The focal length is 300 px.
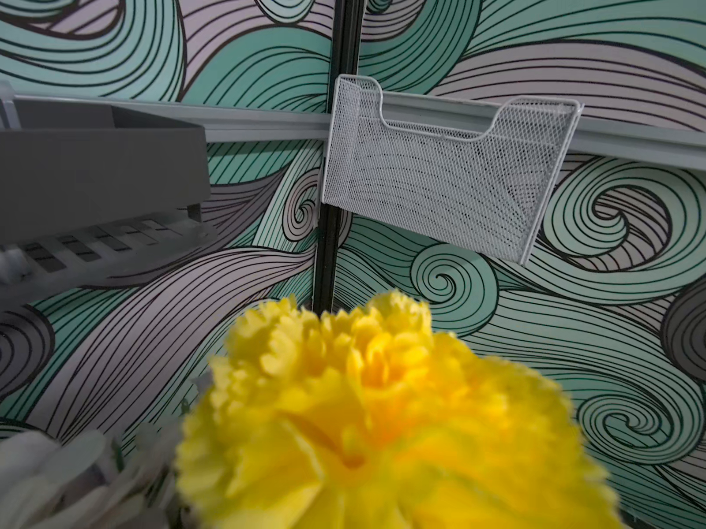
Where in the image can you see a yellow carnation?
(378,411)

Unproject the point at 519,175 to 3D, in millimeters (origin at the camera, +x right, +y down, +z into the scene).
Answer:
(173, -87, 322)

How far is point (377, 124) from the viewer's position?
379 mm

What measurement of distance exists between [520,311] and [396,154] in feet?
0.921

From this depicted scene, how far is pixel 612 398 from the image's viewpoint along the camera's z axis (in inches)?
16.67

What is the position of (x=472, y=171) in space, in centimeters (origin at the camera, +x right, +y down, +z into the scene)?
(13.3, -9.8, 34.2)

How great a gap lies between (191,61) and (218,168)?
0.321 feet

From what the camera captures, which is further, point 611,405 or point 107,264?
point 611,405

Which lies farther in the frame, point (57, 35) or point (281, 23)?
point (281, 23)

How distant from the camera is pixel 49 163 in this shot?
103mm

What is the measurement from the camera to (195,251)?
35.1 cm

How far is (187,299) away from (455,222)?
340mm

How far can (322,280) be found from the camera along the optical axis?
61.0 cm

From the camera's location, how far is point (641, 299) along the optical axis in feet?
1.225

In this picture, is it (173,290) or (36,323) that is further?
(173,290)

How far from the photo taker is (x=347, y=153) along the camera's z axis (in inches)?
15.85

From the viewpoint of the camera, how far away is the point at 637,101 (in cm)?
32.0

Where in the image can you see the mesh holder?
(440,183)

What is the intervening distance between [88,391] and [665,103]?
0.642 meters
